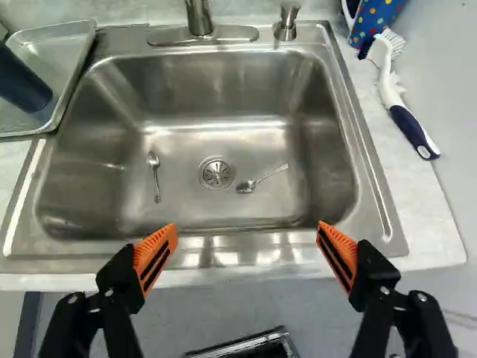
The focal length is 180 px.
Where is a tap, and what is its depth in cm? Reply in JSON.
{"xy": [200, 16], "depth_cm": 36.1}
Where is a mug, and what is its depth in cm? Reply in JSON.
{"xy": [376, 21], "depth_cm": 34.2}
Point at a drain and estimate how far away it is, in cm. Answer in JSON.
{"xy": [215, 174], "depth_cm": 53.5}
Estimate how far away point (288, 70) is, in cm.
43.9
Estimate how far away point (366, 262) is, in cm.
11.4
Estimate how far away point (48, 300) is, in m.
1.008
